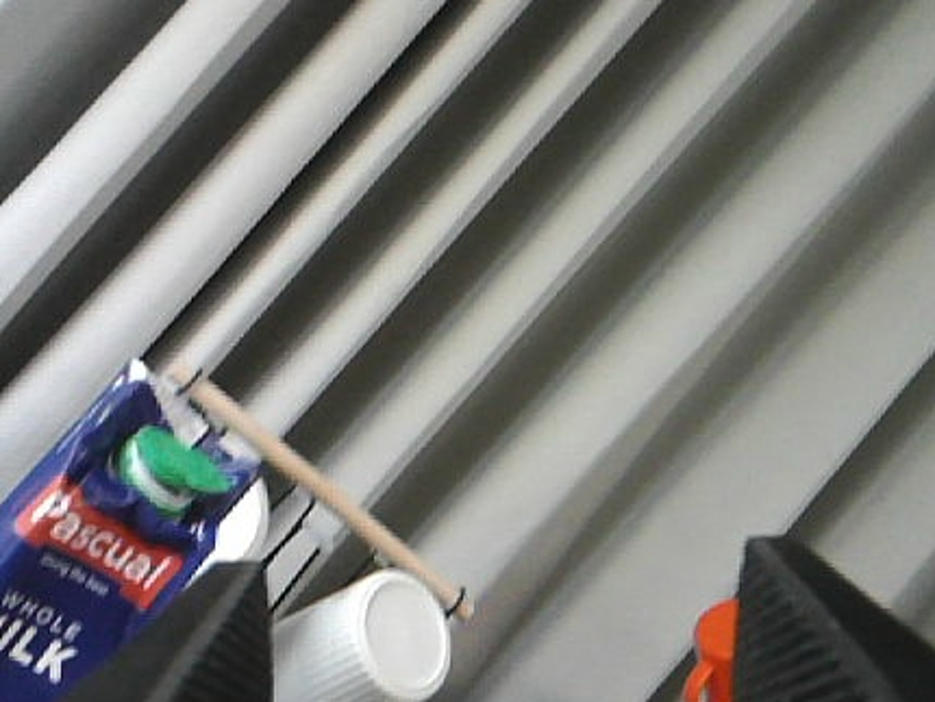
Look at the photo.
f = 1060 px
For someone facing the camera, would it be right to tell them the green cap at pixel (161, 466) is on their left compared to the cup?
No

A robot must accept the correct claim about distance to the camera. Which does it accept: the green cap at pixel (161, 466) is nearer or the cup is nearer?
The green cap is nearer

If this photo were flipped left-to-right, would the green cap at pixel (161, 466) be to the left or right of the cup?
Right

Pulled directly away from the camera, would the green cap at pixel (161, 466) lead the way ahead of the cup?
No

